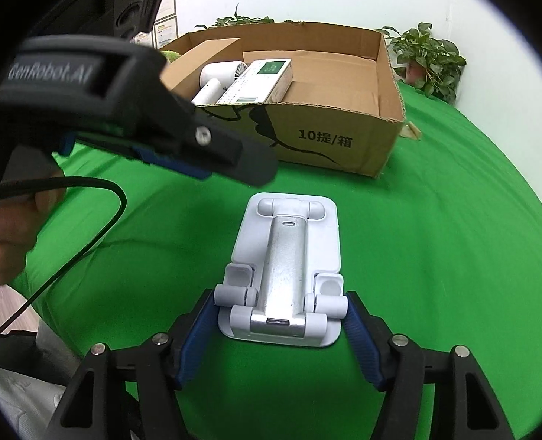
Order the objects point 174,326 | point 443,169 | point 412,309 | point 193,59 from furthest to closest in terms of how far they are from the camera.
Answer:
point 193,59 → point 443,169 → point 412,309 → point 174,326

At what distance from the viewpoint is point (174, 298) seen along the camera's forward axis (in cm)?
12.4

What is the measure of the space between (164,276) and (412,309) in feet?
0.52

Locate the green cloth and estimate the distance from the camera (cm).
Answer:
[445,236], 15.2 cm

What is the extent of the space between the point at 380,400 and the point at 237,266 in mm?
104

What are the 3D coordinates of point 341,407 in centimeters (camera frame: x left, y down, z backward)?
(-3.3, 8.9, -7.8)

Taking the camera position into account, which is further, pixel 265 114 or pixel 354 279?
pixel 265 114

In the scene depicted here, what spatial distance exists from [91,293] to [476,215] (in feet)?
1.18

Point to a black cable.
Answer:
(91,243)

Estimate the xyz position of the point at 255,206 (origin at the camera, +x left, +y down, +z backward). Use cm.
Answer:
(1.0, -0.9, -15.3)

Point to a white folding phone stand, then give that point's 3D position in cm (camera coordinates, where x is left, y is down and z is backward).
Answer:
[285,270], at (-0.7, 2.4, -10.6)

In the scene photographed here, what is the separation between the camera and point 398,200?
0.18 meters

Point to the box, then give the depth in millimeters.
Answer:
[334, 140], 172 millimeters

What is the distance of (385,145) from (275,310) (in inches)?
5.74

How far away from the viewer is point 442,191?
196 millimetres

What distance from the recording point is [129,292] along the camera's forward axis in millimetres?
125

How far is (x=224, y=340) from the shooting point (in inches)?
4.19

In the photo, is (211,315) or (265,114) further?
(265,114)

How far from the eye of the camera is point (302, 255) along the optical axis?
0.11 metres

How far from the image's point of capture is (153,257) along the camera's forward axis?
0.477 ft

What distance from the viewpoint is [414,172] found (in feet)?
0.71
